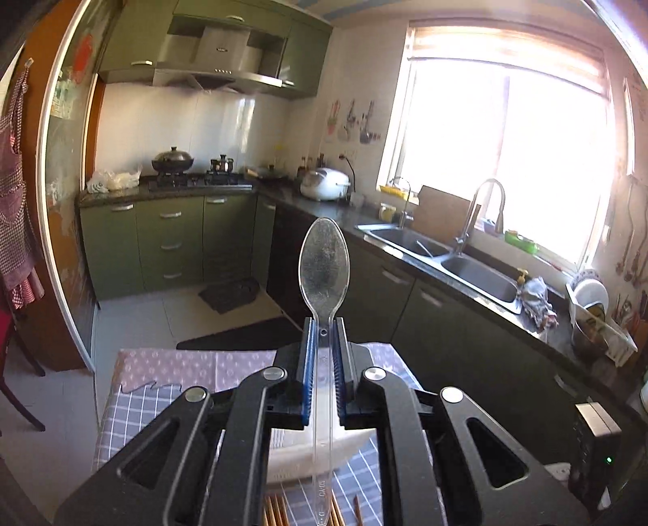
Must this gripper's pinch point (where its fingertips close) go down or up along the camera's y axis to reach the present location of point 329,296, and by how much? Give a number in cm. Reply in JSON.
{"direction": "up", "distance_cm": 1.9}

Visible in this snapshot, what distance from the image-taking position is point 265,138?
6.665ft

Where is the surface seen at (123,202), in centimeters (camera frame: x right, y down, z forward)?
(-118.7, -37.8, 110.5)

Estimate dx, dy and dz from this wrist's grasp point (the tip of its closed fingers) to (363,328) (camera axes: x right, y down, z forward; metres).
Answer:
(0.190, 0.250, 0.960)

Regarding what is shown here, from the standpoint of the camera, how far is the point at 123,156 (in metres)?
1.297

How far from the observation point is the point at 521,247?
3.099 ft

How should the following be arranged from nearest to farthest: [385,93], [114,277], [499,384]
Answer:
[499,384] < [114,277] < [385,93]

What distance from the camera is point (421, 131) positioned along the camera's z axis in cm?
133.7

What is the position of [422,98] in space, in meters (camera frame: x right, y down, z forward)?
(0.660, -1.089, 1.268)

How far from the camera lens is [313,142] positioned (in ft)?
6.151

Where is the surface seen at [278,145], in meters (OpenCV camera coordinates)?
(-0.414, -1.130, 2.145)

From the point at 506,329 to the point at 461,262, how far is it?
519 mm

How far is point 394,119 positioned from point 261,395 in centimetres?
174.7

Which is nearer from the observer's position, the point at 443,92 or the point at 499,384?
the point at 499,384

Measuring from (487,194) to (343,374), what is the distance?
55.22 inches

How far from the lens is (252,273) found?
6.430ft

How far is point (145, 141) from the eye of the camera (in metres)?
1.375

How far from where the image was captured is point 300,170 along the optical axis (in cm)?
185.4

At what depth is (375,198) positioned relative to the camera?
160.5 centimetres

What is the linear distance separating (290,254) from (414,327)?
85.0cm

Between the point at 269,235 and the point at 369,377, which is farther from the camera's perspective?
the point at 269,235

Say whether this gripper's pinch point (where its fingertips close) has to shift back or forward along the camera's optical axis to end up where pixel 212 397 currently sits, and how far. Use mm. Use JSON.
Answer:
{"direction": "back", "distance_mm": 62}

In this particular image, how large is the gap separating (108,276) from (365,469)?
1.761 meters

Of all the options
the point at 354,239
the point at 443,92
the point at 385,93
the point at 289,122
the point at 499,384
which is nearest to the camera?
the point at 499,384

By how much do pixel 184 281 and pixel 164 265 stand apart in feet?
0.692

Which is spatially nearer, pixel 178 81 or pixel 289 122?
pixel 178 81

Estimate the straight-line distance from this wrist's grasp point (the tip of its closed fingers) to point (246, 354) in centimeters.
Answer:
38.1
